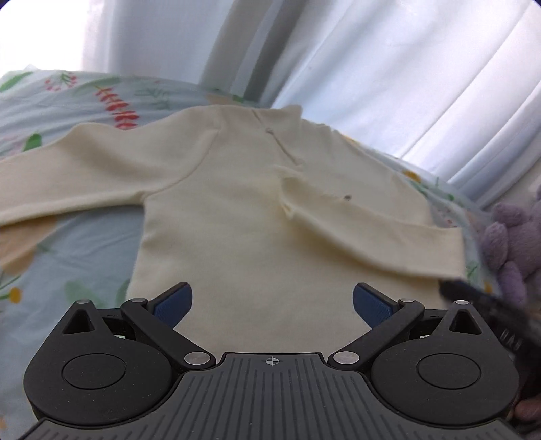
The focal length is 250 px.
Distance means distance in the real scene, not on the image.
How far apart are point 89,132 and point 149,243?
0.506ft

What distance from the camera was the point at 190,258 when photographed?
0.206 m

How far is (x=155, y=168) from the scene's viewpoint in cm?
24.8

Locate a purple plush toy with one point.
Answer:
(507, 243)

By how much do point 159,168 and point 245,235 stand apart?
0.119m

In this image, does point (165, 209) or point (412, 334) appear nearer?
point (412, 334)

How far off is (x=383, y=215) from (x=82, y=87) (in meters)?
0.493

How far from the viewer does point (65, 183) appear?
0.648 ft

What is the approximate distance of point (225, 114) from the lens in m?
0.326

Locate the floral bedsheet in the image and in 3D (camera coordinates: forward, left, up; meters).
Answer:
(60, 250), at (0.165, 0.186, -0.024)

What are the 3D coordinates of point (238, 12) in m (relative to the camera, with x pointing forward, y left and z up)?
(0.269, 0.048, 0.305)

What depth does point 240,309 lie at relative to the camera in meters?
0.199

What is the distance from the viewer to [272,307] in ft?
0.691

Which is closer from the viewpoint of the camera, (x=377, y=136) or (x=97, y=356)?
(x=97, y=356)

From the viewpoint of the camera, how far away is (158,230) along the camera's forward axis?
20.6 cm

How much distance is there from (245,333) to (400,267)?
209mm

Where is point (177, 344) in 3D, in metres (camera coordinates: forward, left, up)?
(0.066, 0.028, -0.036)

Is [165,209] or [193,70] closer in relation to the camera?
[165,209]

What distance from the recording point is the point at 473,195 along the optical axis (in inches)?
24.33
